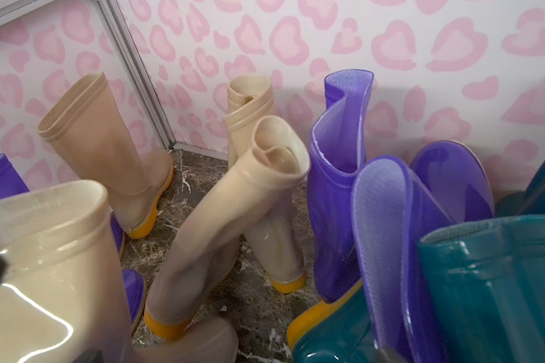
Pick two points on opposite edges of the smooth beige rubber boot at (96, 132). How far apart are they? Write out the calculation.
True size ~ 25.9 cm
Opposite edges: (63, 95), (157, 201)
Apparent size = sqrt((157 - 63)**2 + (201 - 95)**2) = 142 px
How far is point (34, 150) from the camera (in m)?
0.620
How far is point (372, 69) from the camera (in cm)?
45.3
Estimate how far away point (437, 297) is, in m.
0.141
